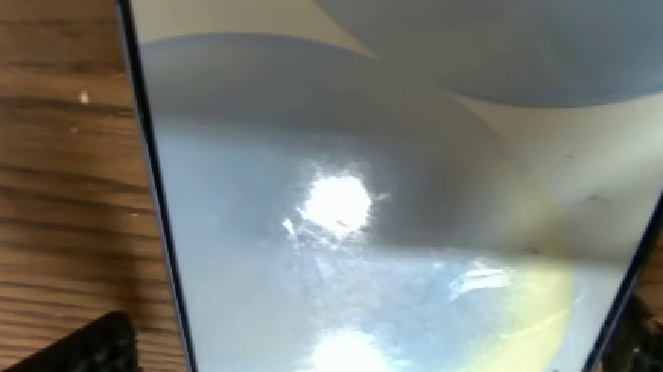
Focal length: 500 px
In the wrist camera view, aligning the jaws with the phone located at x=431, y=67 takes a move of 1.1 cm to the right and 5.5 cm up.
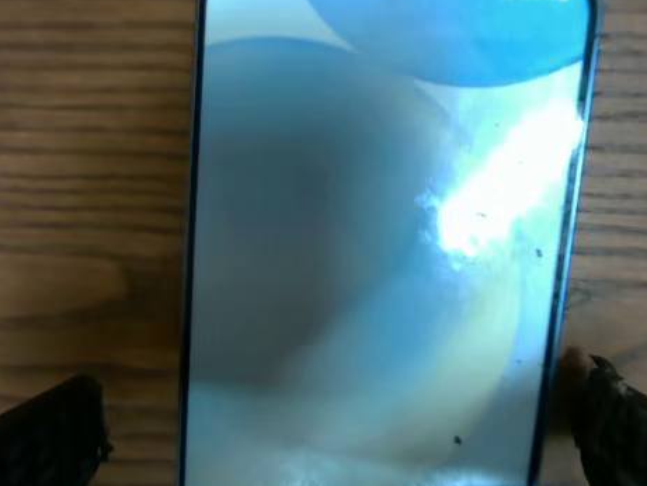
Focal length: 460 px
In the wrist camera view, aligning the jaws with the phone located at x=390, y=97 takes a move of 1.3 cm to the right and 5.8 cm up.
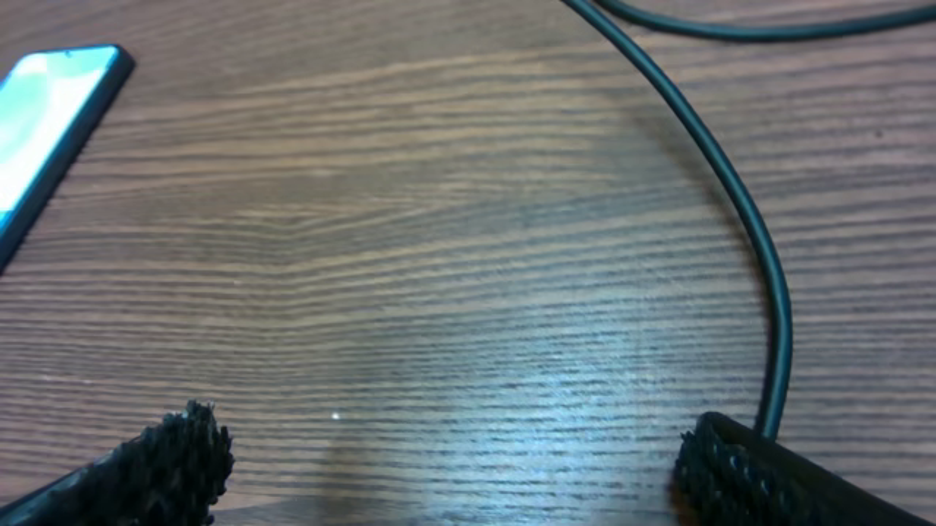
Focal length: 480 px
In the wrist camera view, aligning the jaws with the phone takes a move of 20.2 cm to the left and 5.5 cm up.
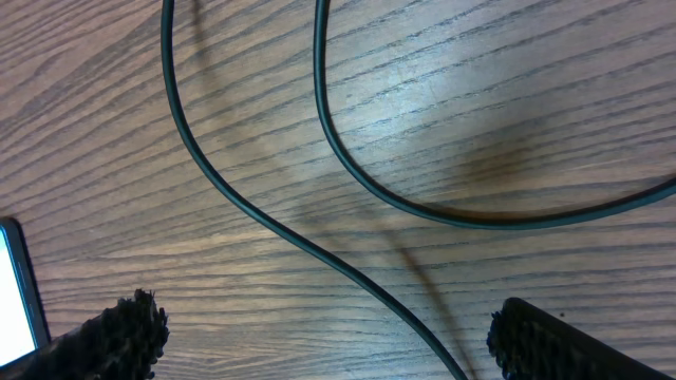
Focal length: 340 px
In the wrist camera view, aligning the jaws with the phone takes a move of 21.1 cm to the left and 11.4 cm down.
